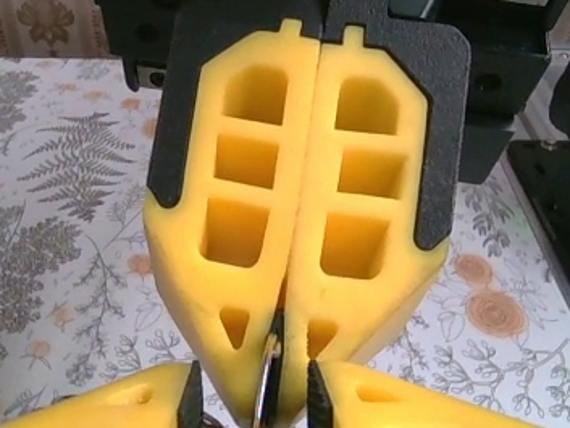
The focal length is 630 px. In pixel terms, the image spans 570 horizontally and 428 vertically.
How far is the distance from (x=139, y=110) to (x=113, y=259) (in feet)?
0.66

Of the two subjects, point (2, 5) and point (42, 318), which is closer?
point (42, 318)

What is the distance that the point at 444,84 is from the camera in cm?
11.2

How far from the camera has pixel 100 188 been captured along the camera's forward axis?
20.46 inches

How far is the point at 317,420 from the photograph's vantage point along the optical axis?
0.291 feet

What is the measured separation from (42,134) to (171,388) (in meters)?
0.54

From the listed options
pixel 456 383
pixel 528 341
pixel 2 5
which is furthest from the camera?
pixel 2 5

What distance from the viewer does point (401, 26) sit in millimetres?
114

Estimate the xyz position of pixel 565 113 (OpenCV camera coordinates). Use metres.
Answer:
(0.194, -0.070, 0.442)

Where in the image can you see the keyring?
(267, 411)

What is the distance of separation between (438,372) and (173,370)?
1.130ft

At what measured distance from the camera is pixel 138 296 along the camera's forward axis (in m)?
0.44

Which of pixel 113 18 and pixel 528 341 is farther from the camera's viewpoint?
pixel 528 341

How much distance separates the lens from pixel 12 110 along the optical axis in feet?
1.97

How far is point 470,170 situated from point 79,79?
1.858 feet

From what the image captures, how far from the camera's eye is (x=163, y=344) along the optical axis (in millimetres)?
409

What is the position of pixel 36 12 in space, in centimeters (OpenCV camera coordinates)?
(-29.3, -23.7, 70.5)

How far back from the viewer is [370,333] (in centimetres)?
10.3
